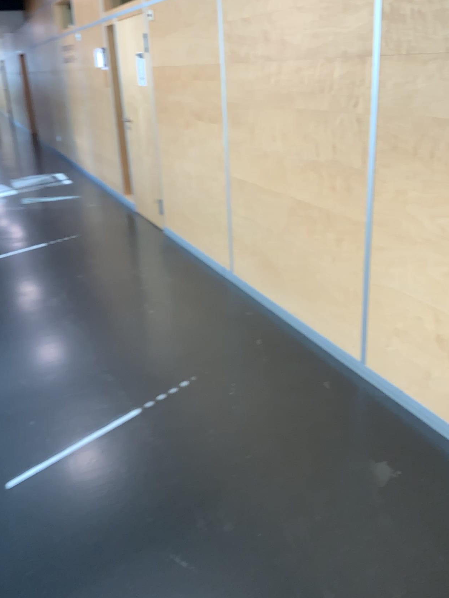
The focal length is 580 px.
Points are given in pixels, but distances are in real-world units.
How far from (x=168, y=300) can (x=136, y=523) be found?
6.90 feet

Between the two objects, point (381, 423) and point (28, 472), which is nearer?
point (28, 472)

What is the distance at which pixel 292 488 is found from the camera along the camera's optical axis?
226cm

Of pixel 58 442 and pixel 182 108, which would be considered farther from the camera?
pixel 182 108

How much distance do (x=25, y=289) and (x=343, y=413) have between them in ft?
8.70

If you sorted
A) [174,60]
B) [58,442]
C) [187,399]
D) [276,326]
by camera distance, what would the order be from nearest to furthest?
[58,442] < [187,399] < [276,326] < [174,60]

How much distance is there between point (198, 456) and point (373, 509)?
0.74m

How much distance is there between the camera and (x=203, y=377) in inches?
121

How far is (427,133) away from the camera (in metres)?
2.20

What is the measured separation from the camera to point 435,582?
1.85 metres

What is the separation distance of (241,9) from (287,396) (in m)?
2.23

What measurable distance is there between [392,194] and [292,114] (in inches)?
34.3

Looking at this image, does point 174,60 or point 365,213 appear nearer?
point 365,213

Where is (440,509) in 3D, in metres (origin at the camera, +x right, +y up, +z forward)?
(0.78, -0.76, 2.12)

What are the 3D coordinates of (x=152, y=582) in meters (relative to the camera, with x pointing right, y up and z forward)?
(-0.23, -0.91, 1.89)

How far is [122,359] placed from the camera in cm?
329

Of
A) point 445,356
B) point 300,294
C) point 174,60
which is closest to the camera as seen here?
point 445,356

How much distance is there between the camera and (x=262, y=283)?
3812 millimetres

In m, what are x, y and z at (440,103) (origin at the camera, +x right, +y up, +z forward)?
(0.80, 0.72, 2.11)

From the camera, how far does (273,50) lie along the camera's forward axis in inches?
121

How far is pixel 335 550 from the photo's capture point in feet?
6.47

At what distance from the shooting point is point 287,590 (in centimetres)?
184

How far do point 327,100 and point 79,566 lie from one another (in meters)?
2.22
